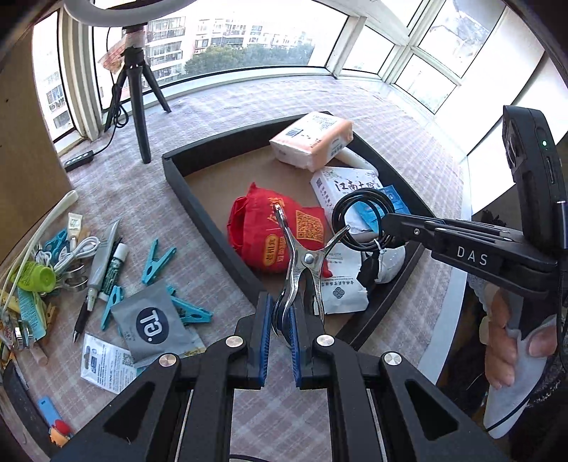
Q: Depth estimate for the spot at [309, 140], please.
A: 28cm.
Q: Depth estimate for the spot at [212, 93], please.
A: 41cm.
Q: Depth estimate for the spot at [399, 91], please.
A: 104cm.
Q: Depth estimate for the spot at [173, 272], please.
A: 22cm.
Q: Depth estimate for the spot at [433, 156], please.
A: 61cm.
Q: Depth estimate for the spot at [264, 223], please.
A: 23cm.
